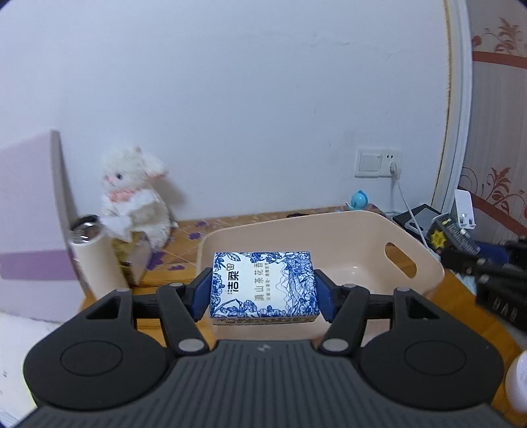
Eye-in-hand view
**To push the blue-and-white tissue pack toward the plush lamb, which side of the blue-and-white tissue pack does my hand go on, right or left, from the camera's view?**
Right.

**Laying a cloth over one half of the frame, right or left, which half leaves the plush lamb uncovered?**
Right.

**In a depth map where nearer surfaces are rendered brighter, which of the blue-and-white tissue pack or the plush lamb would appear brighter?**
The blue-and-white tissue pack.

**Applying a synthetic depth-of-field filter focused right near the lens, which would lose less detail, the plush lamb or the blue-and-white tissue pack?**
The blue-and-white tissue pack.

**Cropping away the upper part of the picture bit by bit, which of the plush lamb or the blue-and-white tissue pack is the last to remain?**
The blue-and-white tissue pack.

